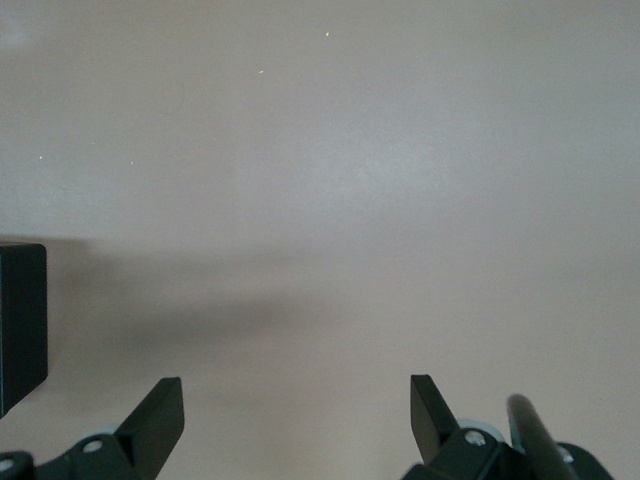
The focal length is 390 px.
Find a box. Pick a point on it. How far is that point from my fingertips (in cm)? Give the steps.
Where the fingertips would meet: pixel (297, 382), depth ≈ 16.4 cm
Box: pixel (20, 320), depth ≈ 53.2 cm
Forward = object depth − fingertip depth = 53.2 − 16.4 = 36.8 cm
Right of the fingertips ≈ -40.8 cm
Down from the fingertips ≈ 5.0 cm
Total distance = √(forward² + right² + down²) = √(36.8² + (-40.8)² + 5.0²) = 55.2 cm
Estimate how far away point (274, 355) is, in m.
0.622
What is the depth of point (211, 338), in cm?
61.7
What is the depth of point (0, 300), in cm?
49.4
